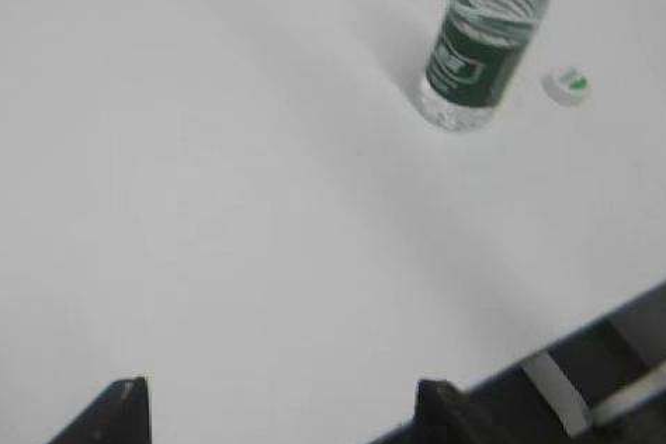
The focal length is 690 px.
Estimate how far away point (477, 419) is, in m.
0.10
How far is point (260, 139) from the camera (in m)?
0.47
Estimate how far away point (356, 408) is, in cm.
36.7
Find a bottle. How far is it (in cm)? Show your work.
Position in the image: (499, 0)
Opposite edges: (447, 11), (529, 40)
Size in the image = sqrt((529 - 447)^2 + (40 - 11)^2) = 87 px
Physical size: about 5.5 cm
Depth = focal length * physical size / size in the image = 690 * 5.5 / 87 = 43.6 cm
